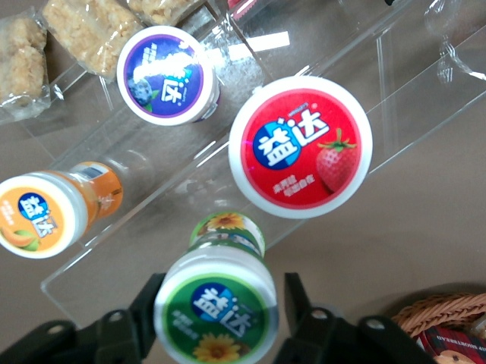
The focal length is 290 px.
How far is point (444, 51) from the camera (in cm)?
31.0
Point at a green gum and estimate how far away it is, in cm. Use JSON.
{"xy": [218, 307], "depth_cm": 12.1}
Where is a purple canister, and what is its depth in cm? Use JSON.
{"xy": [165, 74], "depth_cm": 16.3}
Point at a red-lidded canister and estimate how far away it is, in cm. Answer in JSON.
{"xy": [301, 148], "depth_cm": 10.9}
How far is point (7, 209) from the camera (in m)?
0.178
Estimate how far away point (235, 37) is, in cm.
24.2
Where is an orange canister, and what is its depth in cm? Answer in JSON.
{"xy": [53, 213], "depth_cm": 18.0}
